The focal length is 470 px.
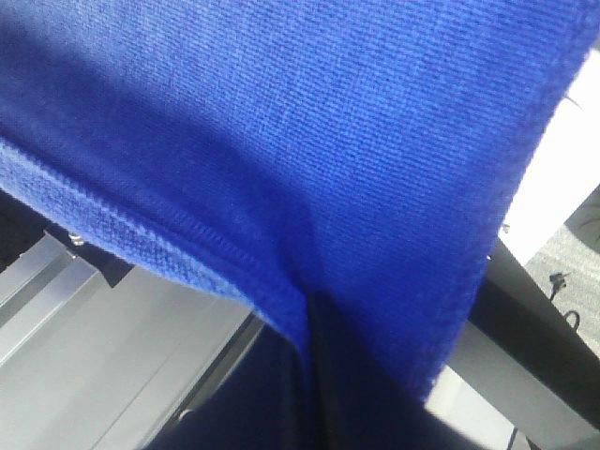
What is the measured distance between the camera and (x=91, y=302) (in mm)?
282

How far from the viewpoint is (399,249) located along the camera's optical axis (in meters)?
0.11

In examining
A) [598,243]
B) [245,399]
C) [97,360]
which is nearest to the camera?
[245,399]

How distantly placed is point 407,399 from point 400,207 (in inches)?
2.00

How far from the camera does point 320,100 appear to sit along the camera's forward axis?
4.61 inches

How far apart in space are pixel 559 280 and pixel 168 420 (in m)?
1.24

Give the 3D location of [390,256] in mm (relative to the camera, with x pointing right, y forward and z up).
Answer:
(22, 115, -12)

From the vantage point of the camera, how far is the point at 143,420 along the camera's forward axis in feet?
1.04

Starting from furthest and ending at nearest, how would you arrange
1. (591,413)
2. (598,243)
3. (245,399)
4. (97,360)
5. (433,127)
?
(598,243)
(97,360)
(591,413)
(433,127)
(245,399)

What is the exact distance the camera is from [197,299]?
0.35 meters

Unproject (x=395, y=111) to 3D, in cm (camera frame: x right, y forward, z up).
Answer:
(2.3, 11.3, 2.3)

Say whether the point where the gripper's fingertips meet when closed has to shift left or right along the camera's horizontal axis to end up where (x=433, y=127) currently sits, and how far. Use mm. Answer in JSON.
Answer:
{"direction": "right", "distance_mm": 31}

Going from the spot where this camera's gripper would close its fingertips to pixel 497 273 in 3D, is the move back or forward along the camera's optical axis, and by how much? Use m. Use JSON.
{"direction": "forward", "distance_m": 0.135}

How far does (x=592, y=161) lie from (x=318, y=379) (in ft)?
1.20

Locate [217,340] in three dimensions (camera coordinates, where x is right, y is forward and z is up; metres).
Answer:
(-0.062, 0.355, -0.100)

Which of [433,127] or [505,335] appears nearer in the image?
[433,127]

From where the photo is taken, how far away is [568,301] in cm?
133.0

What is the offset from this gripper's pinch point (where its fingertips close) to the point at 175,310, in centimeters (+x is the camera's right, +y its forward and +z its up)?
(-9.0, 21.9, -4.2)

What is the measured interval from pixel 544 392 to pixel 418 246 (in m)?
0.15

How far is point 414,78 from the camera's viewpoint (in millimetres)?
112

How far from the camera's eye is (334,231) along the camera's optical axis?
0.12 metres

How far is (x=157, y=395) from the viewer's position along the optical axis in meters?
0.32

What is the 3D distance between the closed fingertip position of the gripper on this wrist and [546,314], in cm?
17.0

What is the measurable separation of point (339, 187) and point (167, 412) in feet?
0.91

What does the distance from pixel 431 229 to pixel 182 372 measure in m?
0.28

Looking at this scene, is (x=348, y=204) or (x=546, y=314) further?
(x=546, y=314)
